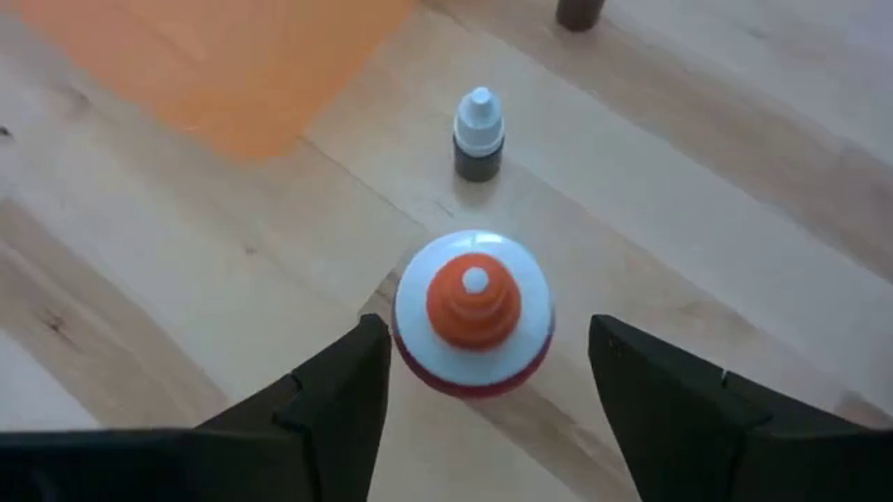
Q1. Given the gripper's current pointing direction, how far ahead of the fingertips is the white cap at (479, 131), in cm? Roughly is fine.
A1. 6

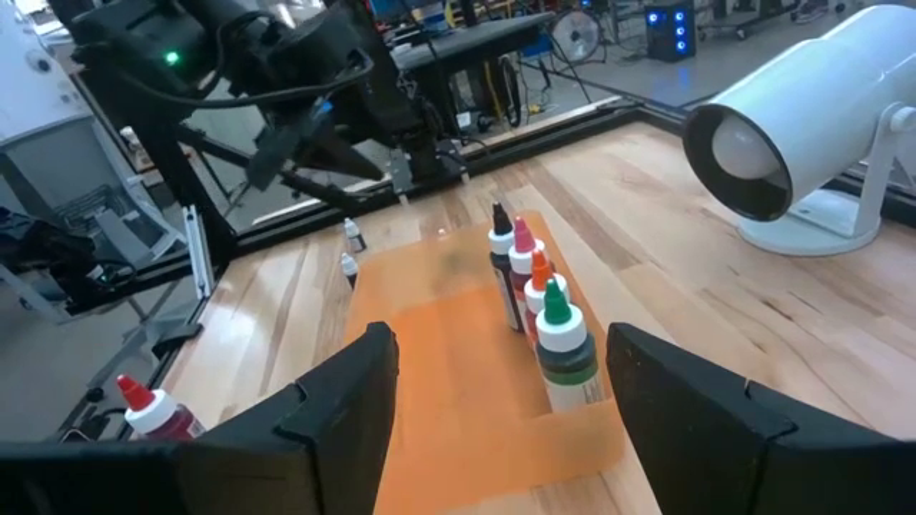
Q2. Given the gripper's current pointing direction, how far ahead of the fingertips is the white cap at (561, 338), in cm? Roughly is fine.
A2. 13

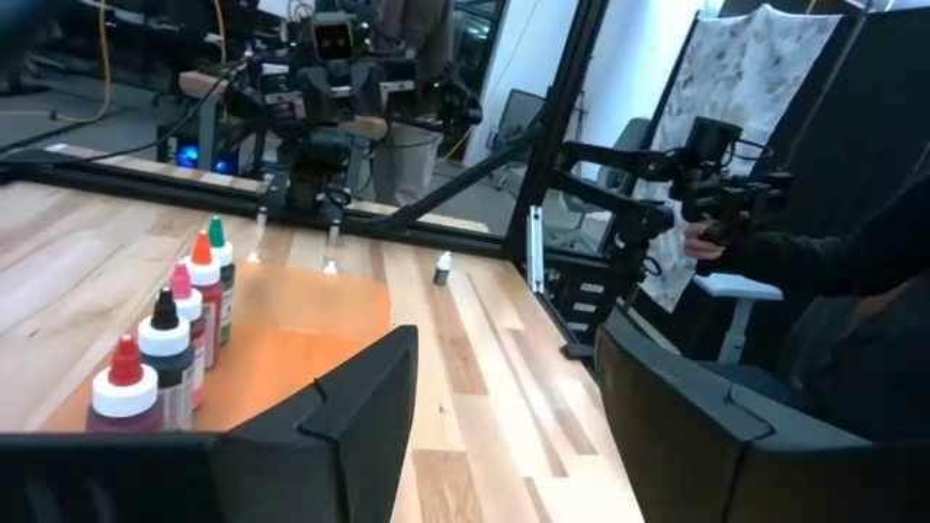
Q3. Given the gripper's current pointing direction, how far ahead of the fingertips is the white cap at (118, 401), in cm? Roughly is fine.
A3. 10

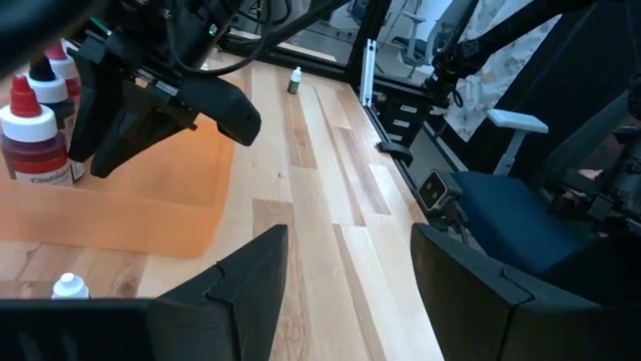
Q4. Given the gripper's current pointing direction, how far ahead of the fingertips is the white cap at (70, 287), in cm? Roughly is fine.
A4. 6

